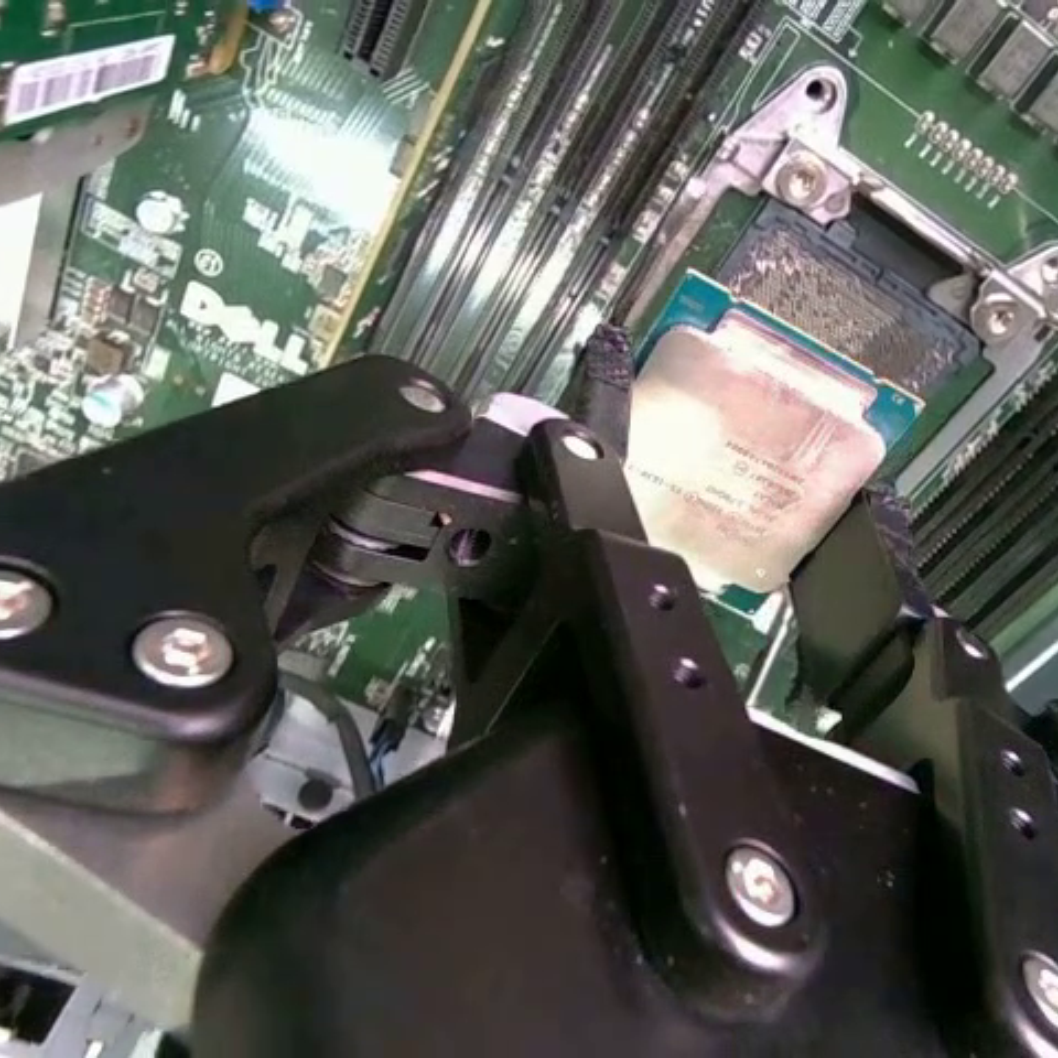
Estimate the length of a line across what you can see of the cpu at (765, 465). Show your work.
Real span ≈ 4.3 cm
Edges: (632, 382), (841, 512)
Span in pixels = √((841 − 632)² + (512 − 382)²) = 246 px
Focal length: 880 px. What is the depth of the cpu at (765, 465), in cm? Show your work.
Distance = focal length × real span ÷ span in pixels = 880 × 4.3 ÷ 246 = 15.4 cm
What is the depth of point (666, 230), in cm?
16.2
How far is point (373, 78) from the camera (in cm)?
15.1
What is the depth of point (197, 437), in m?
0.080
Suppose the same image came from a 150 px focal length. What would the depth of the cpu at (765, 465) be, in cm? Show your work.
Distance = focal length × real span ÷ span in pixels = 150 × 4.3 ÷ 246 = 2.6 cm
